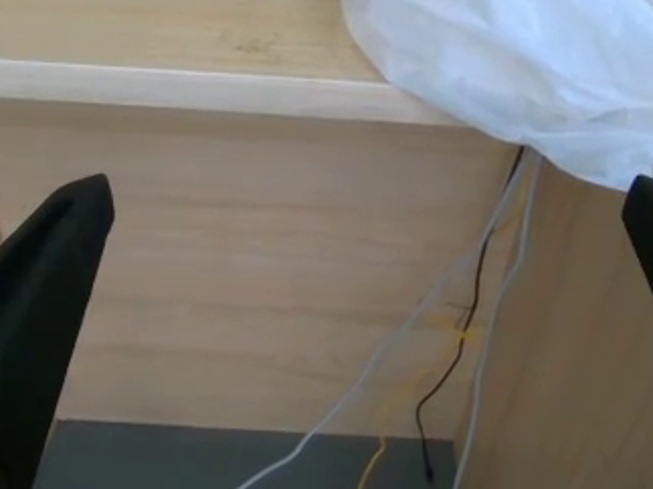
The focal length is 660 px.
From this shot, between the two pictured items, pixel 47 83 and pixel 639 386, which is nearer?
pixel 47 83

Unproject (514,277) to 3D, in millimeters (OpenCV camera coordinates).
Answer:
(247, 44, 859)

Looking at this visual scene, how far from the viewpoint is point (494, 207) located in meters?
0.855

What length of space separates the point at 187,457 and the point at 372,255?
0.502 m

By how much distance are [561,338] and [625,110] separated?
53.5 centimetres

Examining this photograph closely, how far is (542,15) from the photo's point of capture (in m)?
0.231

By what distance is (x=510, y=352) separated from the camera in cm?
87.3

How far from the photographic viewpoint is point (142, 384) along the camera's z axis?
111.8 cm

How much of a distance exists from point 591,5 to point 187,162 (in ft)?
2.202

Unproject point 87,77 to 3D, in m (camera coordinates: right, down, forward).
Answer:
(-0.112, -0.078, 0.301)

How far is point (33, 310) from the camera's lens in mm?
92

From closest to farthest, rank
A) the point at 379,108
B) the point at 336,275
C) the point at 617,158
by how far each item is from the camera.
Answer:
the point at 617,158 → the point at 379,108 → the point at 336,275

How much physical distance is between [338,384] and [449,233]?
1.167 ft

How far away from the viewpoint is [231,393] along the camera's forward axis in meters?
1.122

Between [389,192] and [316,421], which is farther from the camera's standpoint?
[316,421]

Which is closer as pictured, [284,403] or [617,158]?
[617,158]

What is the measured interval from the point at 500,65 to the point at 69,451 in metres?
1.094

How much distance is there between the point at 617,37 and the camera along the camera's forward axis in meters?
0.224

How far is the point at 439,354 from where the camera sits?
1024mm

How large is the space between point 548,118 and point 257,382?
923 mm

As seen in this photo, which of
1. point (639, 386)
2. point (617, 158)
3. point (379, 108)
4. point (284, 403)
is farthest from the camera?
point (284, 403)

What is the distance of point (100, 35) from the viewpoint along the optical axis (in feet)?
1.053

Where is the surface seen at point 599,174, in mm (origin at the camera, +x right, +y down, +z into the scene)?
(106, -27, 251)
